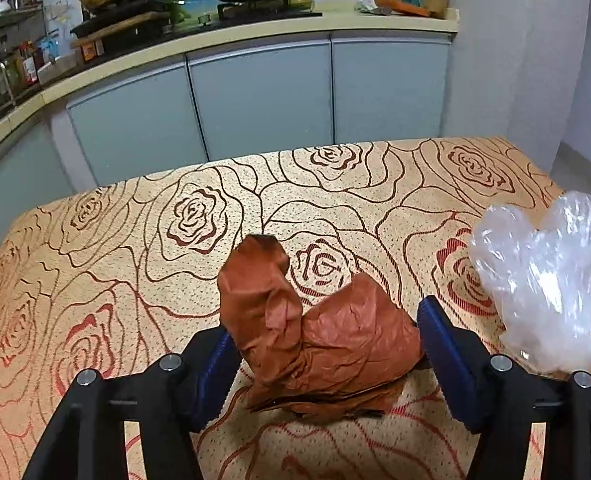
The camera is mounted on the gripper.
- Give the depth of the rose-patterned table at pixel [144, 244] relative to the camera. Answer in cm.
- Approx. 22.3cm.
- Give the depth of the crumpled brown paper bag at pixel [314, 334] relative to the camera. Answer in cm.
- Approx. 9.2cm.
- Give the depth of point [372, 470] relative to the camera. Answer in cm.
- Approx. 10.3cm.
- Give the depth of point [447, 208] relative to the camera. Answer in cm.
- Approx. 21.7cm.
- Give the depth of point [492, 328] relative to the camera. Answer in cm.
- Approx. 14.2cm.
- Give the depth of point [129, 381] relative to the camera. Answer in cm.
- Approx. 7.4cm.
